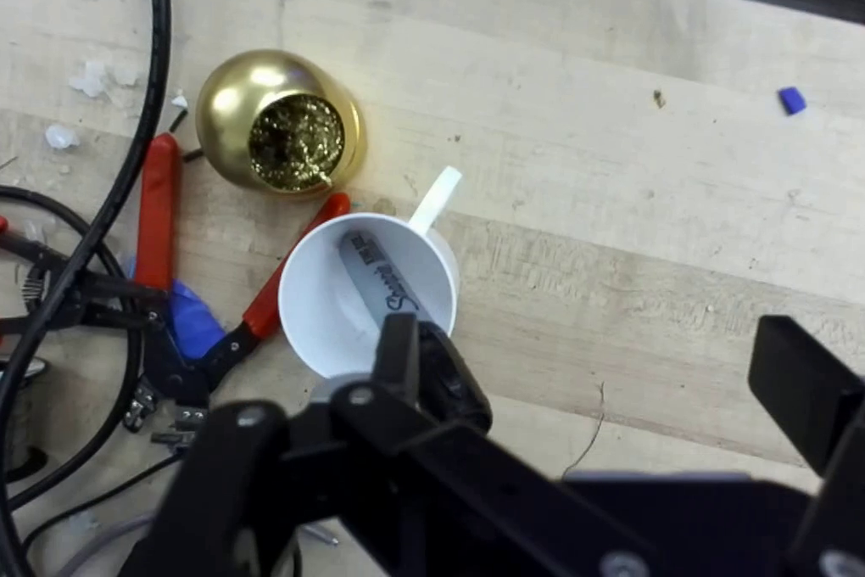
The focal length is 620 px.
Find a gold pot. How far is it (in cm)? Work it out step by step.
Pixel: (229, 127)
Endpoints: (197, 102), (365, 144)
Apparent size = √((365 − 197)² + (144 − 102)²) = 173 px
Physical size ≈ 7.9 cm
Distance = focal length × physical size ÷ apparent size = 620 × 7.9 ÷ 173 = 28.3 cm
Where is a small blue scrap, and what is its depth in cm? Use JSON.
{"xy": [790, 101], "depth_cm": 31.3}
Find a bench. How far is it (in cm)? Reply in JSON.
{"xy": [602, 154], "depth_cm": 32.2}
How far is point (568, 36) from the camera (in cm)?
31.7
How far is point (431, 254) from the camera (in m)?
0.25
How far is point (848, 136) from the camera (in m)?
0.32
